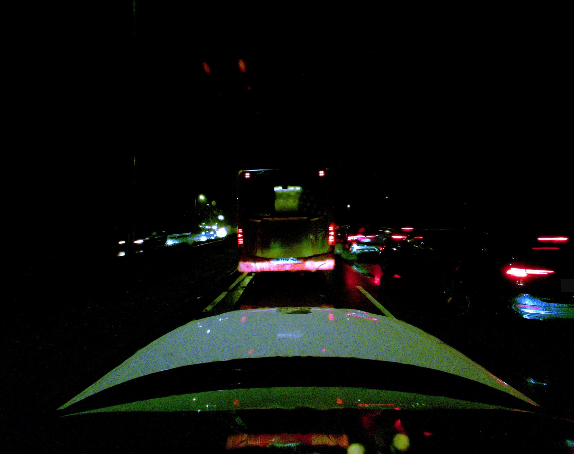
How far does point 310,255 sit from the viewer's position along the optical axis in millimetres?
5508

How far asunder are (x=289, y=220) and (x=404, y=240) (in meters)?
3.19

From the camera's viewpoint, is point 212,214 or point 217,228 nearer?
point 217,228

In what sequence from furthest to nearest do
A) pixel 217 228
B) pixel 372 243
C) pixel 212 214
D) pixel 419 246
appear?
pixel 212 214 > pixel 217 228 > pixel 372 243 > pixel 419 246

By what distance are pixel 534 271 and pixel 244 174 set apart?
546 cm

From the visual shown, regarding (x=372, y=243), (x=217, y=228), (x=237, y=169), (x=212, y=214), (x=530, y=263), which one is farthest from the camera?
(x=212, y=214)

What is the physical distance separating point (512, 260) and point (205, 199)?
6805 centimetres

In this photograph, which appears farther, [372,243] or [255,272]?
[372,243]

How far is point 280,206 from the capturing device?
18.0 feet

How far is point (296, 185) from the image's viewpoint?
549cm

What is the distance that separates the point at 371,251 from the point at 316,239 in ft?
18.2

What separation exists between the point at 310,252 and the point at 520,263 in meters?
3.68

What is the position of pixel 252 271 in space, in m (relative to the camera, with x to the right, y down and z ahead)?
(-1.00, 1.15, 5.55)

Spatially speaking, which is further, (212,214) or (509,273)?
(212,214)

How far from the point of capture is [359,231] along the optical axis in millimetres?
10096

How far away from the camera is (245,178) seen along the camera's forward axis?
5.55 meters

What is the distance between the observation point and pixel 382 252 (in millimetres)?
6878

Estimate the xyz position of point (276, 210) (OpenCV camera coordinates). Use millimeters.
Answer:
(-381, -392, 5524)

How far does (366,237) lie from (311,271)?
18.2ft

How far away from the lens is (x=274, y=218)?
549 cm

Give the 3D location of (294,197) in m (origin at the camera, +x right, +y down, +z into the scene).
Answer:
(0.08, -0.72, 5.51)

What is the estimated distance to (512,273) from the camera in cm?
291

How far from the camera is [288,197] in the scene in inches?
216
